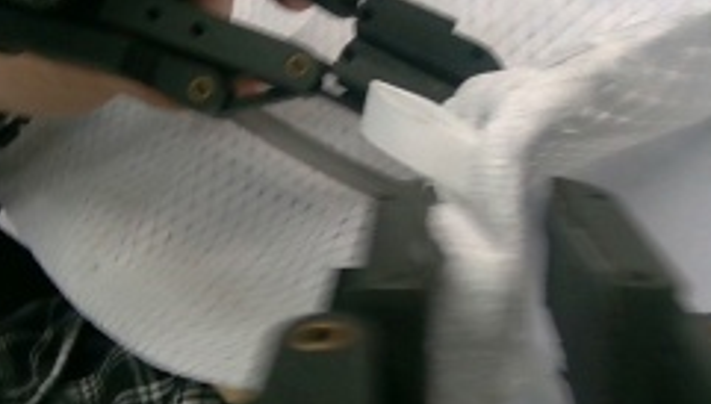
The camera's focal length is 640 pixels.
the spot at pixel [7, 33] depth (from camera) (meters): 0.150
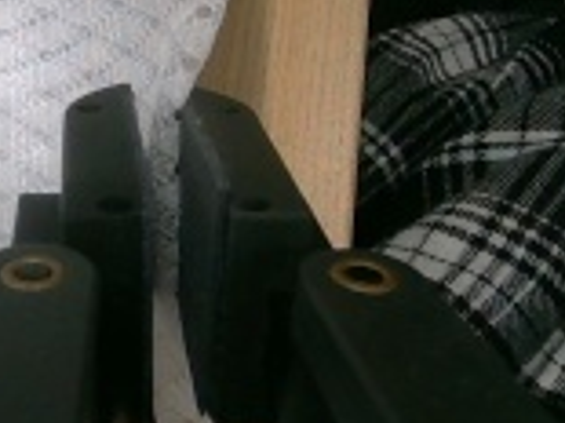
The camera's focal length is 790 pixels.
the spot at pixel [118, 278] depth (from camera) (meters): 0.083
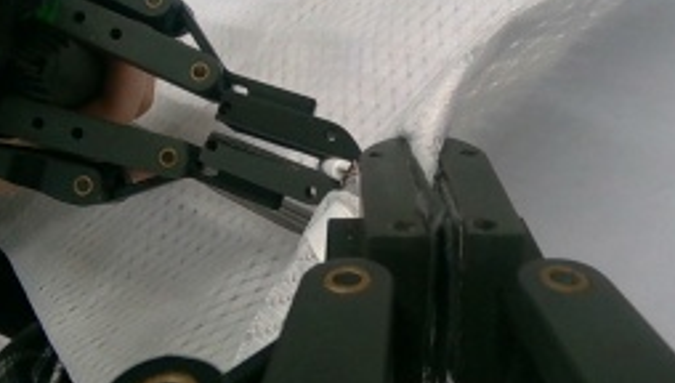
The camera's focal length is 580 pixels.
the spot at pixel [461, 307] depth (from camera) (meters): 0.079
